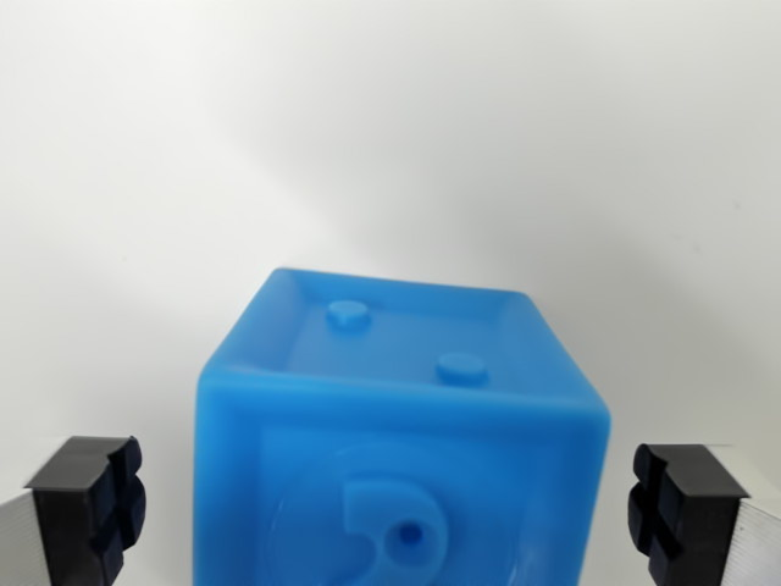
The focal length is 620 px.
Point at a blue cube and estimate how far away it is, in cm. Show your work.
Pixel: (405, 434)
Endpoints: (197, 427), (608, 427)
Apparent span = 608 - 197 = 411 px
Real span: about 5.6 cm
Distance from the camera = focal length * real span / apparent span = 620 * 5.6 / 411 = 8.4 cm
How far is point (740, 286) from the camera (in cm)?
12.9
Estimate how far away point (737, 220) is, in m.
0.125
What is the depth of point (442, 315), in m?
0.120
